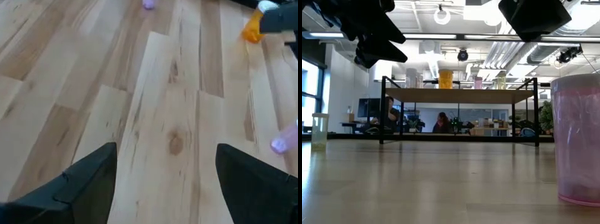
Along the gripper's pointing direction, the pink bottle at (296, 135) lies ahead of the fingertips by 19 cm.
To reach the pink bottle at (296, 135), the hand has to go right.
